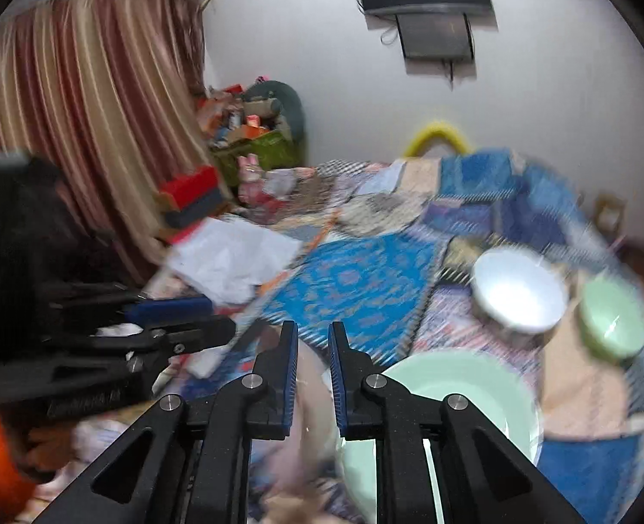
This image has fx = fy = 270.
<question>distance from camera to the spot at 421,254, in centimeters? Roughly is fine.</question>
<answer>42 cm</answer>
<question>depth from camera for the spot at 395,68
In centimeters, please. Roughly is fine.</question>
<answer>119 cm</answer>
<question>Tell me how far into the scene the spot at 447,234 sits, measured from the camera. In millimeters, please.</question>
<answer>454 mm</answer>
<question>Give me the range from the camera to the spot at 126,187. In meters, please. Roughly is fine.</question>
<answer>1.20 m</answer>
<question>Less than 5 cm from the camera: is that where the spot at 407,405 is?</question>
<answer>no</answer>
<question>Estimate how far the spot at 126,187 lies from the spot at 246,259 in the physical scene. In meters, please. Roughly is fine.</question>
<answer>1.10 m</answer>
